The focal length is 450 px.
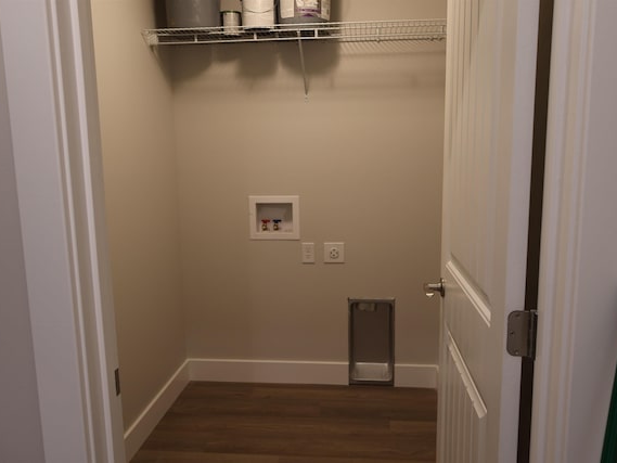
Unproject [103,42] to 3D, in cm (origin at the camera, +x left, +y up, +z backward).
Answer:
(86, 79, -192)

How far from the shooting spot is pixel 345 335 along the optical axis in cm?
276

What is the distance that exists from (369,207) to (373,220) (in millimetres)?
80

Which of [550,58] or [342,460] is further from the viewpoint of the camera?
[342,460]

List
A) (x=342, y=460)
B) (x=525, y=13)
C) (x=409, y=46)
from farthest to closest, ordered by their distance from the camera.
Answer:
1. (x=409, y=46)
2. (x=342, y=460)
3. (x=525, y=13)

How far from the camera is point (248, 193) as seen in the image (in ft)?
8.82

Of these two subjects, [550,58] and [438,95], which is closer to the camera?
[550,58]

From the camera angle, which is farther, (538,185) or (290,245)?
(290,245)

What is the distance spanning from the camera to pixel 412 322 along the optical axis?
2.71 meters

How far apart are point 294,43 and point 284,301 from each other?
1.49 m

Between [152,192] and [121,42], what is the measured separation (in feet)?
2.37

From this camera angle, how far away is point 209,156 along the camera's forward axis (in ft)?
8.79

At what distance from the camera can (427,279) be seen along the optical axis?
2.65 m

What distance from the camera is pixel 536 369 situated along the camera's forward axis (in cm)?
81

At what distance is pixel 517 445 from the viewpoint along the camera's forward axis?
0.92 metres

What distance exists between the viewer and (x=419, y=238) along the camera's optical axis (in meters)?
2.62

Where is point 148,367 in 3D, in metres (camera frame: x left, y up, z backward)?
(0.82, -0.69, -2.33)

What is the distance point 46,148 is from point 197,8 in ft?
6.04

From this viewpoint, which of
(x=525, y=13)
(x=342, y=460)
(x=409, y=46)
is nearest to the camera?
(x=525, y=13)

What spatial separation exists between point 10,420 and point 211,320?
1984mm

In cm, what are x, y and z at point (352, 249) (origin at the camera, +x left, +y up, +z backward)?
(-26, -11, -268)

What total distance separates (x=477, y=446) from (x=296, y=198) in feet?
5.97

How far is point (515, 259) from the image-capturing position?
2.68ft
